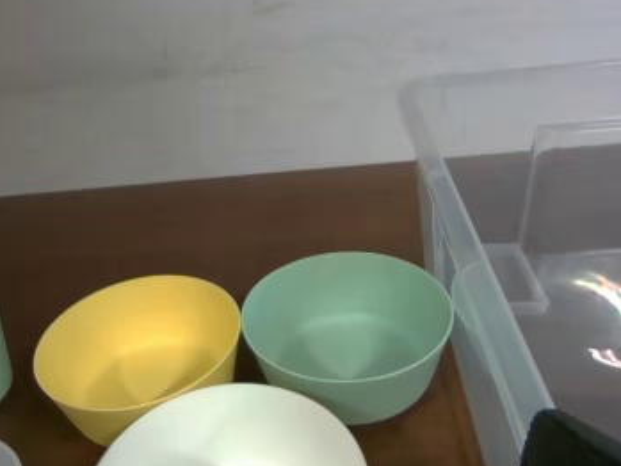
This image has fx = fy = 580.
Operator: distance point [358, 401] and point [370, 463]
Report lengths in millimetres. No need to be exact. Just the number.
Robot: 33
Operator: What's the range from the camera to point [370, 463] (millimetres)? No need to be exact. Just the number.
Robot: 294
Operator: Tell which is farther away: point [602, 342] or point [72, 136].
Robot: point [72, 136]
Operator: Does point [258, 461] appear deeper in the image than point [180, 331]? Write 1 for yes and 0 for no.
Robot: 0
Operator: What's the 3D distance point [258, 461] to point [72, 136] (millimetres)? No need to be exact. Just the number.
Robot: 460
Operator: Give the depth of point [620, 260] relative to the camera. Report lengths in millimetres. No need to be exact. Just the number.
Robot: 426
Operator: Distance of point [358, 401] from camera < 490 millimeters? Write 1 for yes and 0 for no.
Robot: 1
